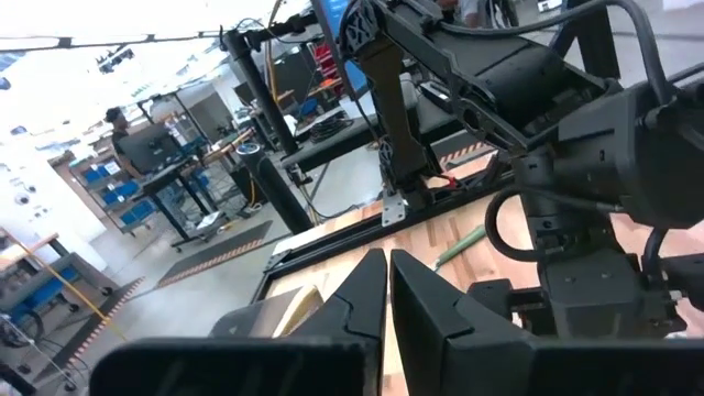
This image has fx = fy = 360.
Query: Compare the depth of the spot at [244, 244] and the spot at [340, 130]. Which is farther?
Result: the spot at [244, 244]
Query: Quick one: the spot at [327, 174] nearer the lens than the spot at [256, 278]? Reply YES or NO.
Result: NO
Query: Work out which of the spot at [608, 101] and the spot at [68, 255] is closer to the camera.
Result: the spot at [608, 101]
Query: Tell me the distance from the viewpoint to the spot at [72, 274]. Report lengths in m.
Result: 4.14 m
Query: Find the real distance, not the image one, between the spot at [340, 130] and the spot at [327, 174]. Report lengths in m.
Result: 3.22 m
